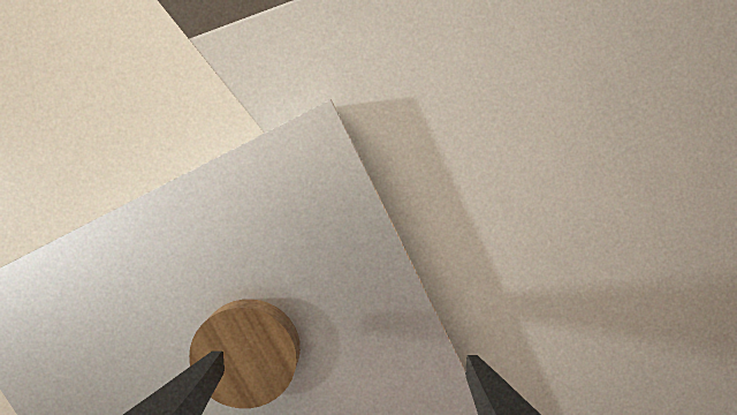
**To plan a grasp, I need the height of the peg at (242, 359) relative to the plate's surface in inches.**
0.4in.

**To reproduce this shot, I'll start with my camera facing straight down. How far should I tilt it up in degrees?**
7°.

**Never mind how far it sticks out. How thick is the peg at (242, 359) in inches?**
1.9in.

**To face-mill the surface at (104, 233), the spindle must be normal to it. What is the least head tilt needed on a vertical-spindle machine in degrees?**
0°.

